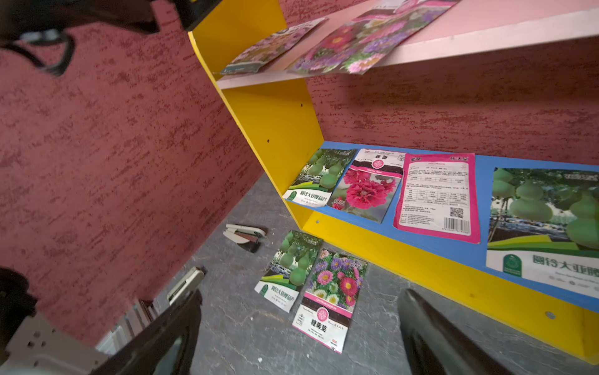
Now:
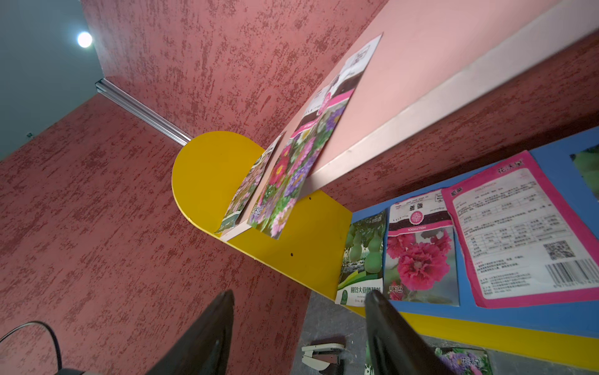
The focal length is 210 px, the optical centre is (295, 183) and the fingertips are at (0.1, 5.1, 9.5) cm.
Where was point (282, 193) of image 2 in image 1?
[358, 50]
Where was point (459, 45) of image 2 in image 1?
out of view
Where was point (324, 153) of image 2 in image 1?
[420, 34]
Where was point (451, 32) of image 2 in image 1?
out of view
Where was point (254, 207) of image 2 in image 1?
[298, 59]
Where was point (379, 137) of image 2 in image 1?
[486, 36]
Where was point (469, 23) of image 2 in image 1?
out of view
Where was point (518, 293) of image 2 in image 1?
[420, 226]
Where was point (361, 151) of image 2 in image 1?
[463, 42]
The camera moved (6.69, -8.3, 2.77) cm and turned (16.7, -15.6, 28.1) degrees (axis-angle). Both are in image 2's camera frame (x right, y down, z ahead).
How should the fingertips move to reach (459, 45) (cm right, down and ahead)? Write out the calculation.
Match in image 1: out of view, so can't triangulate
Estimated depth: about 7.8 cm
Right of the camera: about 6.1 cm
Down from the camera: about -4.7 cm
Offset = (right, down, depth) - fingertips = (6.1, -4.7, 7.8) - (0.1, 5.1, 9.5) = (6.0, -9.8, -1.7) cm
Between the fingers? no
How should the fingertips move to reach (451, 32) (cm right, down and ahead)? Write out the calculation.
Match in image 1: out of view, so can't triangulate
Estimated depth: about 8.6 cm
Right of the camera: about 6.4 cm
Down from the camera: about -5.8 cm
Offset = (right, down, depth) - fingertips = (6.4, -5.8, 8.6) - (0.1, 5.1, 9.5) = (6.3, -10.9, -0.9) cm
Between the fingers? no
